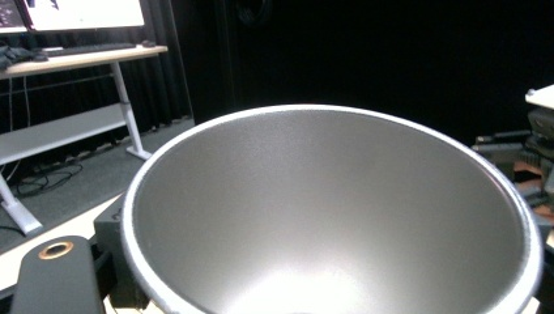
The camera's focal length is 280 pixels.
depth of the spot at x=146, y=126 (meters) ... 2.39
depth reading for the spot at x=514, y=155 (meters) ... 0.32
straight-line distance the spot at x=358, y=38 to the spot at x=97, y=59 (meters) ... 1.21
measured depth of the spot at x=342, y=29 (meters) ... 1.17
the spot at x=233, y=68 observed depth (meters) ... 1.57
